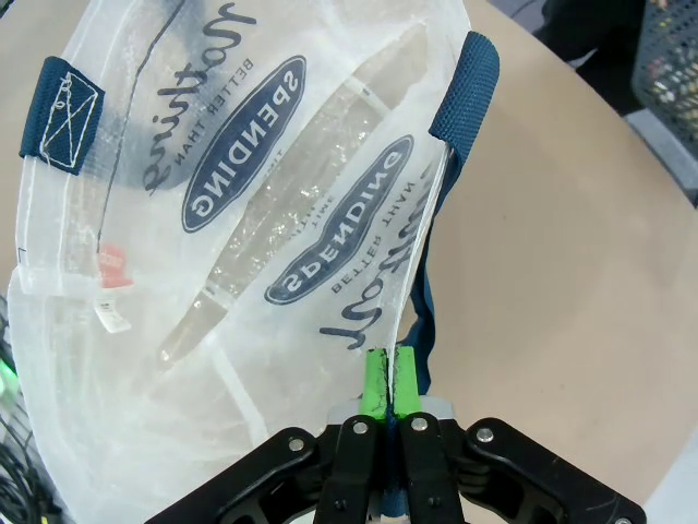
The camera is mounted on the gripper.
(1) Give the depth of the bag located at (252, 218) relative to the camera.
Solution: 307 mm
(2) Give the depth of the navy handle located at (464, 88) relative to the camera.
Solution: 109 mm
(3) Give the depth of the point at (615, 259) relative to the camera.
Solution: 389 mm
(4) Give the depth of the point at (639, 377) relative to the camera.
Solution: 402 mm
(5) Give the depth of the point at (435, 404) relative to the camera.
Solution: 109 mm
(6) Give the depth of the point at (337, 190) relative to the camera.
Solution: 294 mm
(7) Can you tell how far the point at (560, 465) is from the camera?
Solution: 75 mm
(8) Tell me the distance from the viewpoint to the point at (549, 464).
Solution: 76 mm
